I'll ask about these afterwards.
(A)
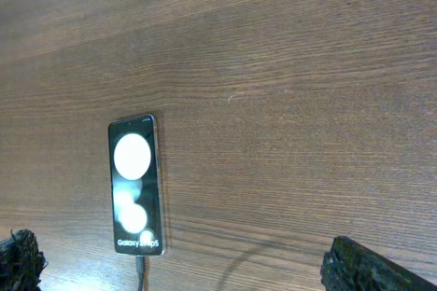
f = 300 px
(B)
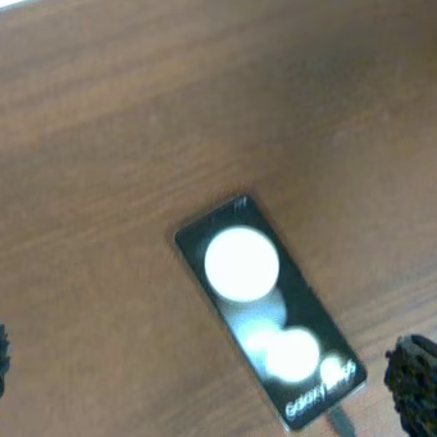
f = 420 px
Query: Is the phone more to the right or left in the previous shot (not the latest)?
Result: left
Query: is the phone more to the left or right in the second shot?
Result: right
